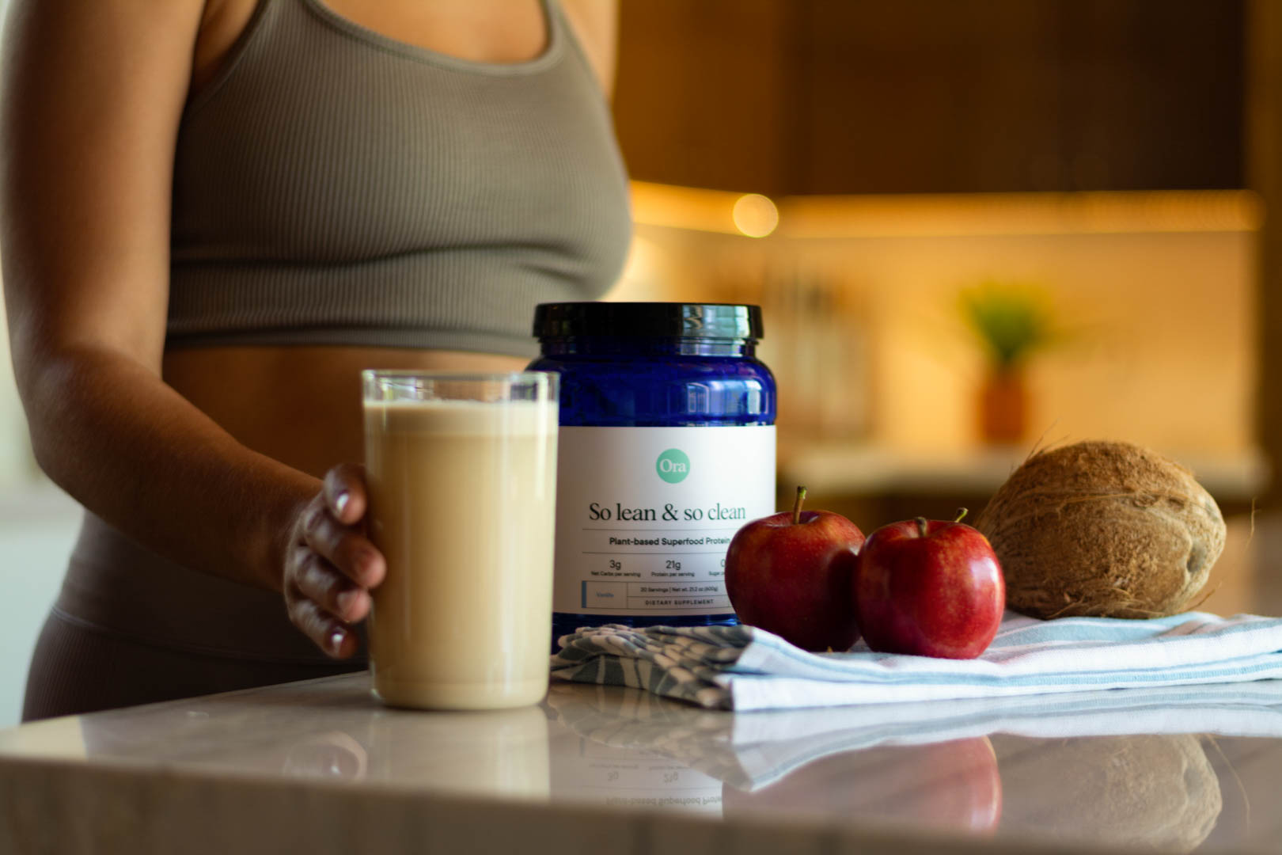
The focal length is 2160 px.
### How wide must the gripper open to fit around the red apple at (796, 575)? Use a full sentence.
The red apple at (796, 575) is approximately 0.071 meters in width.

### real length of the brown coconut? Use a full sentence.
The longest measurement of the brown coconut is around 0.133 meters.

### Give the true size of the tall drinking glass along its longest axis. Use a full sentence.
The longest visible dimension of the tall drinking glass is 0.146 meters.

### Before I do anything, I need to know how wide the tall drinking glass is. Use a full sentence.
For the tall drinking glass, the width is 0.079 meters.

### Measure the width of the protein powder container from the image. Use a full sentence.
The protein powder container is approximately 0.106 meters in width.

